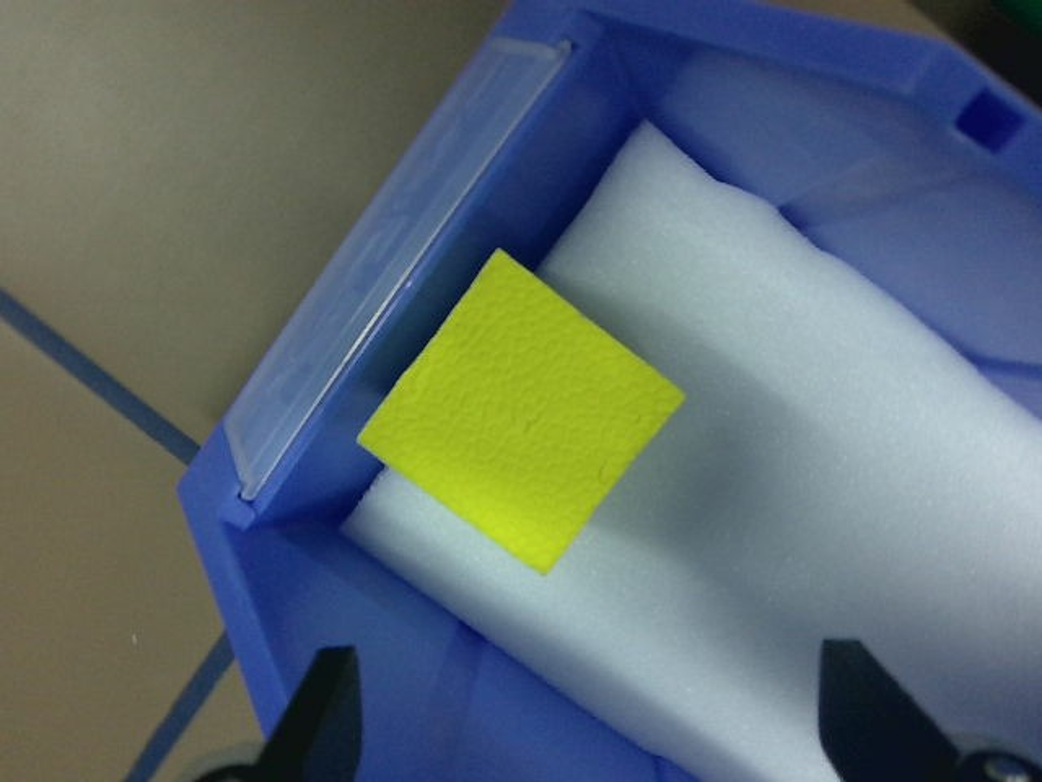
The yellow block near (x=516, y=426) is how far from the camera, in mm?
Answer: Roughly 191 millimeters from the viewpoint.
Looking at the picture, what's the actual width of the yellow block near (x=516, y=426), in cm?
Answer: Best guess: 5.9 centimeters.
